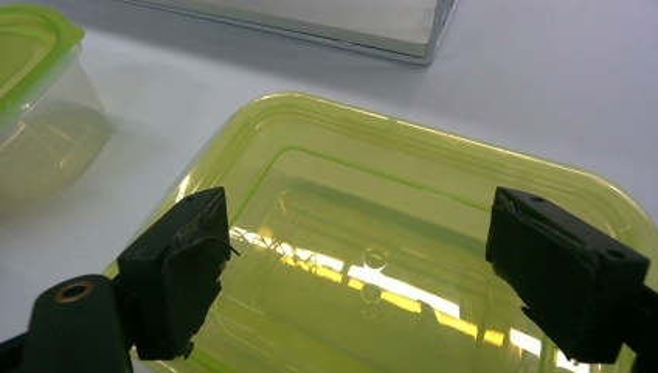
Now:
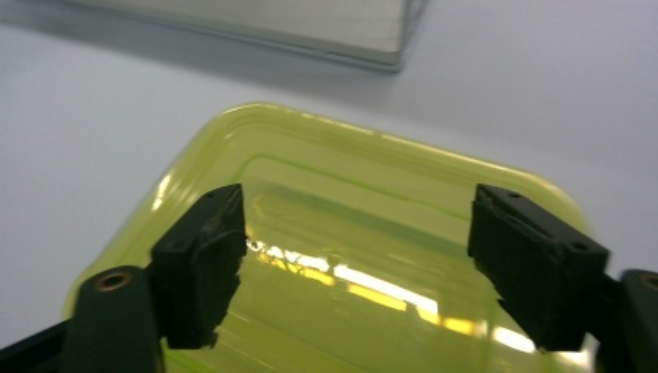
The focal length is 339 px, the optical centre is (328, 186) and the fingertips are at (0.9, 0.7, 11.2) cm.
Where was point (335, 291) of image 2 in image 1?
[356, 292]
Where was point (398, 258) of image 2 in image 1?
[431, 260]
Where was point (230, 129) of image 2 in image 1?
[259, 120]
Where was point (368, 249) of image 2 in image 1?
[395, 249]
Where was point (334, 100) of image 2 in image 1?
[362, 91]
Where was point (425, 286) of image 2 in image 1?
[462, 291]
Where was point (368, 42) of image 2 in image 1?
[397, 34]
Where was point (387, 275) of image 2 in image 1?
[417, 278]
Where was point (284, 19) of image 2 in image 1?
[310, 8]
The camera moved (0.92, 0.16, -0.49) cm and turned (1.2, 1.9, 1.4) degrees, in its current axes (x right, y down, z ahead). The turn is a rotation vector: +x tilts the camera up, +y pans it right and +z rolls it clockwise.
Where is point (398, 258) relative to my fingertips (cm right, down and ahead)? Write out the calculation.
In image 1: (431, 260)
Lens distortion: small
Without the rotation = (431, 260) rotated by (-1.2, -1.9, -1.4) degrees = (421, 264)
Shift in x = 421 - 398 = 23 px
Pixels from centre = 421 - 328 = 93 px
Depth = (focal length * move right - pixels from centre * move ahead) / shift = (339 * 0.92 - 93 * (-0.49)) / 23 = (311.88 - (-45.57)) / 23 = 357.45 / 23 = 15.5 cm
Right of the camera = (x - centre x) * depth / focal length = (398 - 328) * 15.5 / 339 = 3.2 cm
Down from the camera = (y - centre y) * depth / focal length = (258 - 186) * 15.5 / 339 = 3.3 cm
Offset = (right, down, depth) - fingertips = (3.2, 3.3, 15.5) - (0.9, 0.7, 11.2) = (2.3, 2.6, 4.3) cm
Would the fingertips close on that exact spot? no
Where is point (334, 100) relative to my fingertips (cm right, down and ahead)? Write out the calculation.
In image 1: (362, 91)
Lens distortion: small
Without the rotation = (362, 91) rotated by (-1.2, -1.9, -1.4) degrees = (348, 98)
Shift in x = 348 - 334 = 14 px
Pixels from centre = 348 - 328 = 20 px
Depth = (focal length * move right - pixels from centre * move ahead) / shift = (339 * 0.92 - 20 * (-0.49)) / 14 = (311.88 - (-9.8)) / 14 = 321.68 / 14 = 23.0 cm
Right of the camera = (x - centre x) * depth / focal length = (334 - 328) * 23.0 / 339 = 0.4 cm
Down from the camera = (y - centre y) * depth / focal length = (100 - 186) * 23.0 / 339 = -5.8 cm
Offset = (right, down, depth) - fingertips = (0.4, -5.8, 23.0) - (0.9, 0.7, 11.2) = (-0.5, -6.5, 11.8) cm
Would the fingertips close on that exact spot? no
